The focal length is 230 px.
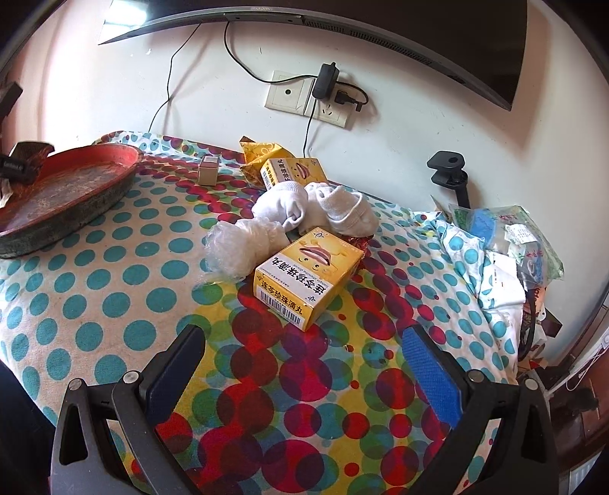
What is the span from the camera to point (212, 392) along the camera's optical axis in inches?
4.46

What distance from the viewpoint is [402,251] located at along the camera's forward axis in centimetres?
30.8

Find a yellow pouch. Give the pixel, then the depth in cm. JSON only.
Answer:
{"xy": [263, 152], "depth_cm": 34.5}

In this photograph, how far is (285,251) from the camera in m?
0.184

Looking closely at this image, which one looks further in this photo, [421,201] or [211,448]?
[421,201]

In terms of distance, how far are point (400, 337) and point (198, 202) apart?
0.900 ft

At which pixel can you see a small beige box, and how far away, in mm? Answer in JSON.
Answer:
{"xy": [208, 170], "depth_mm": 302}

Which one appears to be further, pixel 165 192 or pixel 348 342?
pixel 165 192

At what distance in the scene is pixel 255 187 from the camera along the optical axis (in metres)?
0.340

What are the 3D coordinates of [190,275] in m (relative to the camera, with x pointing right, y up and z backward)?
(-0.094, -0.014, -0.179)

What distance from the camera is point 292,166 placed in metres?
0.302

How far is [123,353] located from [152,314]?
0.038 metres

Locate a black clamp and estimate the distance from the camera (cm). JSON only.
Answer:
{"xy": [453, 171], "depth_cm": 35.6}

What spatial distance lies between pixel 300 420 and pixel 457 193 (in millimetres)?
485

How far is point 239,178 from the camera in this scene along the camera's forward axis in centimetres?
36.5

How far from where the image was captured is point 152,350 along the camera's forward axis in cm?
11.9

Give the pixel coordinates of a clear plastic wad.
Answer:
[244, 248]

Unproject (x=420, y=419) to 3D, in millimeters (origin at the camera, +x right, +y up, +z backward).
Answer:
(83, -115, -123)

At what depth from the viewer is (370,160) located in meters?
0.444

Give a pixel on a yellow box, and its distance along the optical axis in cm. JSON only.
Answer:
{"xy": [308, 274], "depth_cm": 16.9}

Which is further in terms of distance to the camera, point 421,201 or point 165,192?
point 421,201
